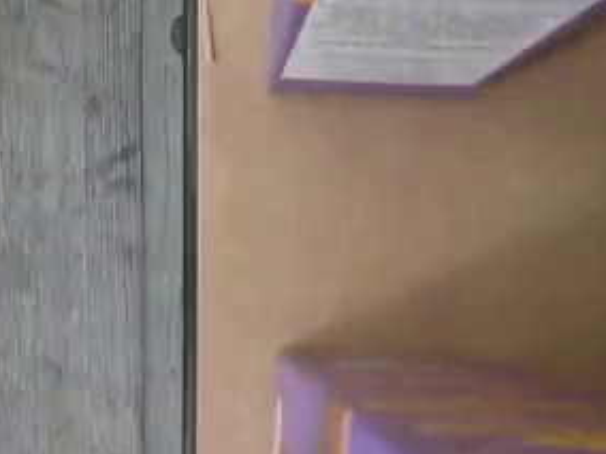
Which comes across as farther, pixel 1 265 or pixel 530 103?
pixel 1 265

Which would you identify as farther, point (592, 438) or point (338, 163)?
point (338, 163)

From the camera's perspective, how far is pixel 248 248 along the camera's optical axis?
0.295m

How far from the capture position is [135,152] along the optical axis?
36.1 centimetres

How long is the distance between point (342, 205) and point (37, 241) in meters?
0.104

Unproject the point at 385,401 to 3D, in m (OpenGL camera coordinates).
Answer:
(0.012, -0.025, -0.184)

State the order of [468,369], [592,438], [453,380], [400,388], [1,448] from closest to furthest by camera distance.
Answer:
1. [592,438]
2. [400,388]
3. [453,380]
4. [468,369]
5. [1,448]

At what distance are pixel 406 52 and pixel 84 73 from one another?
0.145 metres

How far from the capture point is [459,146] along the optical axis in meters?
0.299

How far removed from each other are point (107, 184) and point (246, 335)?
0.282 feet

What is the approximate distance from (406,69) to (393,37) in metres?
0.033

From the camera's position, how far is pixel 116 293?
359mm

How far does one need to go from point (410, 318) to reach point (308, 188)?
3.8 centimetres

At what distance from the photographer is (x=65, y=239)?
1.177 ft

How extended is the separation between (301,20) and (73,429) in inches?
7.20

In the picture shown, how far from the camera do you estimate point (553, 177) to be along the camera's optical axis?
30.0 cm

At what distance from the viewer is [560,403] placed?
19.6cm

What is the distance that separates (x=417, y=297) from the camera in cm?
29.7

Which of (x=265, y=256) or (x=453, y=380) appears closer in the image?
(x=453, y=380)

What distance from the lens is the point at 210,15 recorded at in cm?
29.7

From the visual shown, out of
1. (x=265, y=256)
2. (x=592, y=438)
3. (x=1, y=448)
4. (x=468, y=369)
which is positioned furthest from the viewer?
(x=1, y=448)

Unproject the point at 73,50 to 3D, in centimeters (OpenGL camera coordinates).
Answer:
(-6.4, 5.0, -36.0)

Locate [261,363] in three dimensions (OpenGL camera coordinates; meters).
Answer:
(-0.010, -0.031, -0.295)
